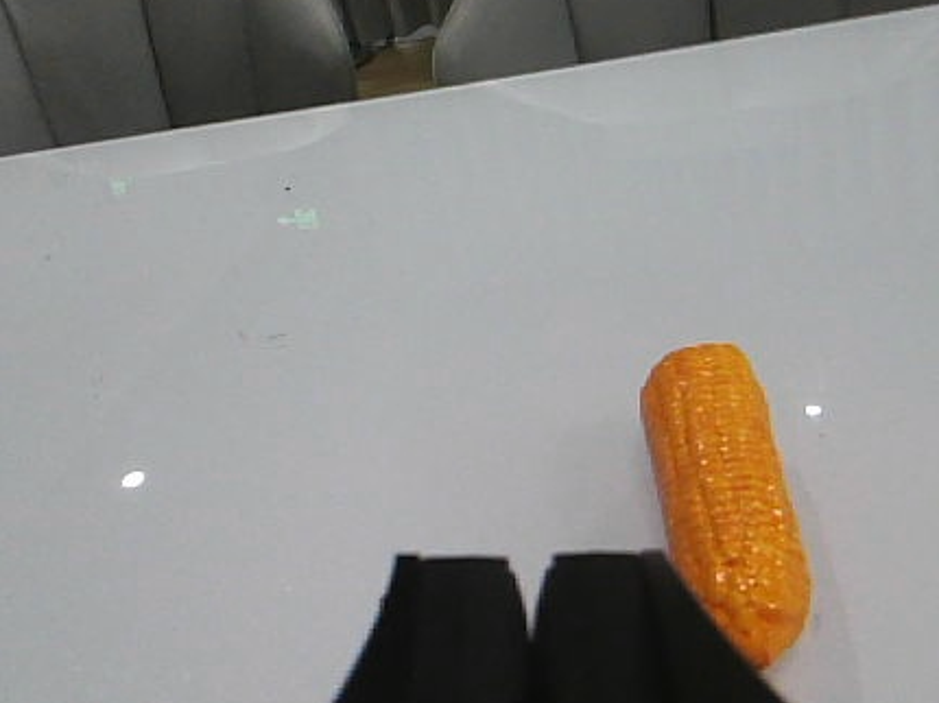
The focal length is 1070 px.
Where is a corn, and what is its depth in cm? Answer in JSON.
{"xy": [728, 511], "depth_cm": 31.8}
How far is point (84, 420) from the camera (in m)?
0.520
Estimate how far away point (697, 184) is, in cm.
61.8
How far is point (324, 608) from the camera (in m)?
0.373
